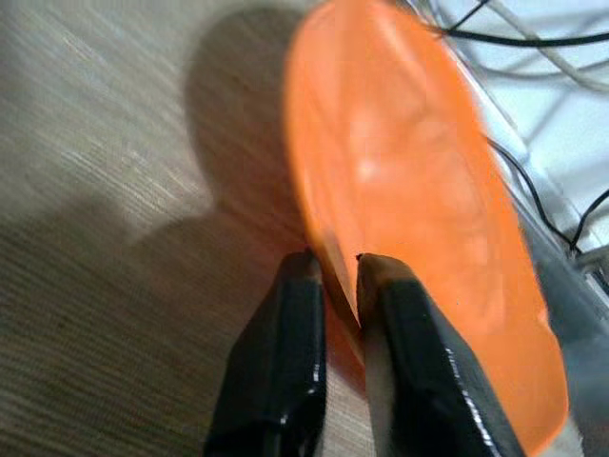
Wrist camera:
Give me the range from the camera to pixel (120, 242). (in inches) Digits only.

3.9

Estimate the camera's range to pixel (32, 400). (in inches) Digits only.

3.0

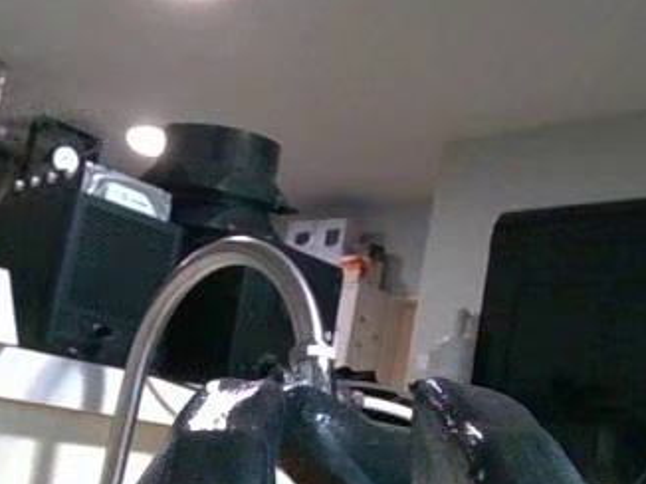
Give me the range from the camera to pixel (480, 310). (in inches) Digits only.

31.2

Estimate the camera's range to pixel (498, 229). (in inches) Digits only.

31.8

